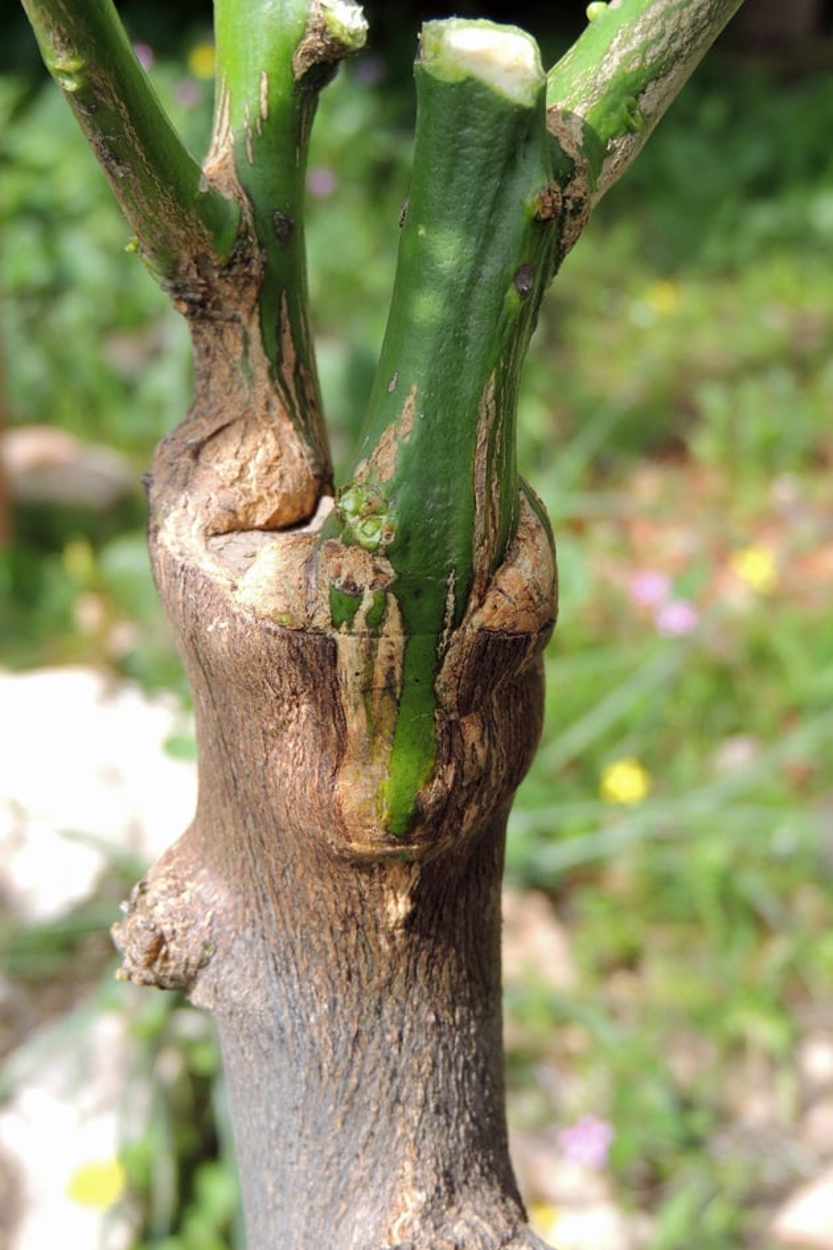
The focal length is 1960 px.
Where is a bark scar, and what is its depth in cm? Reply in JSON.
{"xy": [163, 934], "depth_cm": 40.6}
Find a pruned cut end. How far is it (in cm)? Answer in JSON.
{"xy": [484, 57], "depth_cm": 31.4}
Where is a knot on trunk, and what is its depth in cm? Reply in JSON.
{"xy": [353, 688], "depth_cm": 35.2}
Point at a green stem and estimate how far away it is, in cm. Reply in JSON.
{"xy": [450, 364], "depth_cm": 33.3}
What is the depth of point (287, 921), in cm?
39.0
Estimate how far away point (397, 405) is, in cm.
33.7
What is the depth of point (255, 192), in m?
0.37
